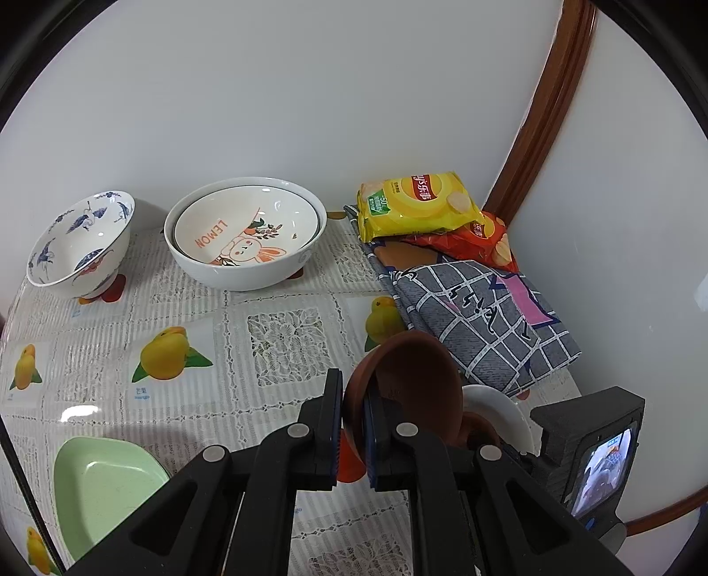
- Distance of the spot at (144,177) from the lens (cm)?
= 27.3
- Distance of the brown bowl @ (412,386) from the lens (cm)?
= 13.6
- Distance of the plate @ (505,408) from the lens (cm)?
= 21.8
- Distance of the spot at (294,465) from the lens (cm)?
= 6.6
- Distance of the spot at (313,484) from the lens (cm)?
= 6.5
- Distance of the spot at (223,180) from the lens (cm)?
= 33.8
